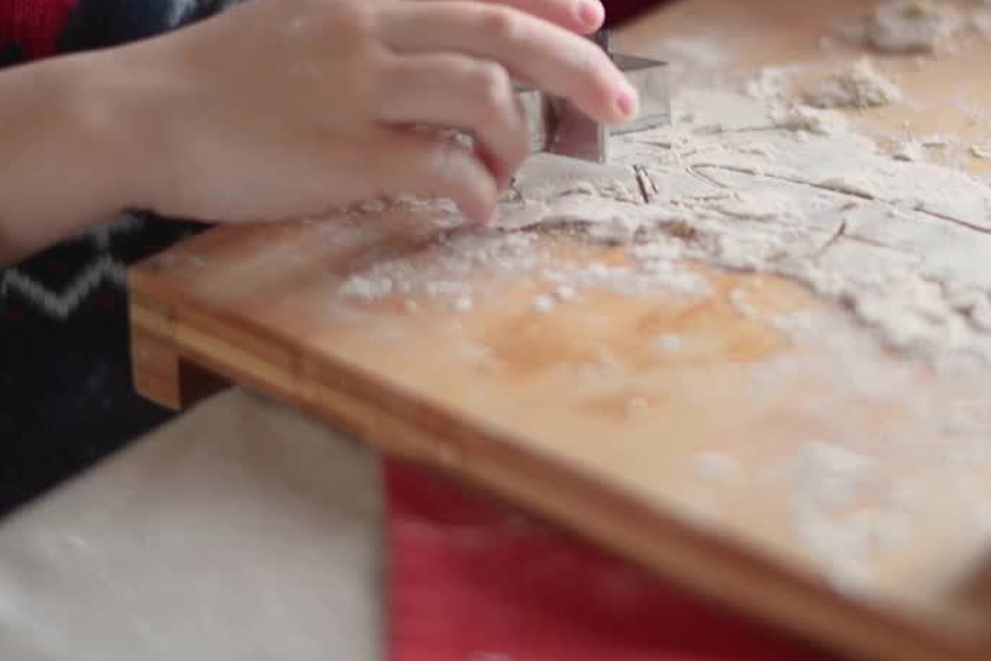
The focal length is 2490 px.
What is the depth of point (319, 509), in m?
0.461
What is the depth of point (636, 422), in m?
0.453
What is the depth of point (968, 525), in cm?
43.0
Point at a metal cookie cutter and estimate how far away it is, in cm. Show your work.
Pixel: (588, 129)
Edges: (529, 138), (668, 80)
Apparent size = √((668 − 529)² + (138 − 80)²) = 151 px
Real size ≈ 3.2 cm
Distance = focal length × real size / apparent size = 2490 × 3.2 / 151 = 52.8 cm
